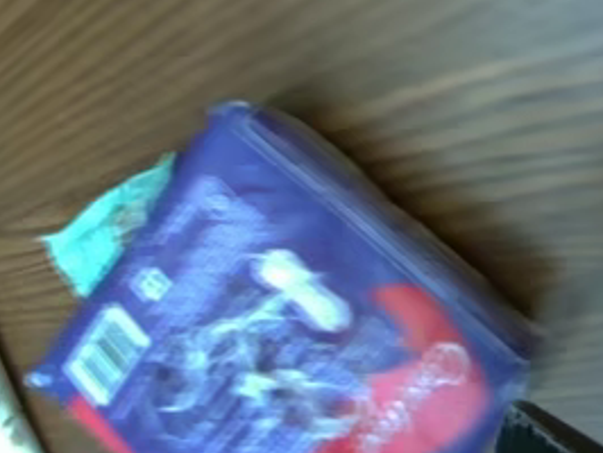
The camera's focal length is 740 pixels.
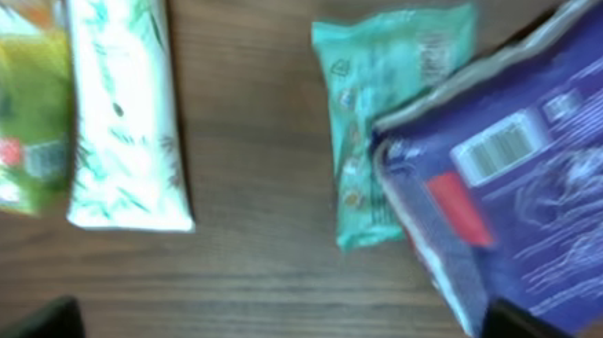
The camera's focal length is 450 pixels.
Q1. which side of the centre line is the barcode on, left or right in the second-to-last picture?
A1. Left.

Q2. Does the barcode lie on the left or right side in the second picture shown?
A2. Right.

